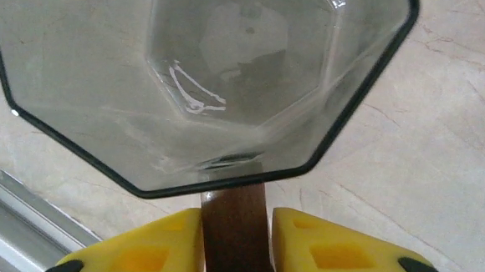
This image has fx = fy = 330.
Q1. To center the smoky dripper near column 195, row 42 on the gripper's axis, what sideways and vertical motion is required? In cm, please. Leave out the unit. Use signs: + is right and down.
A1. (-1.9, -2.9)

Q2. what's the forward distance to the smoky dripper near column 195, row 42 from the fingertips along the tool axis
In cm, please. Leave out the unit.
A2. 8.4

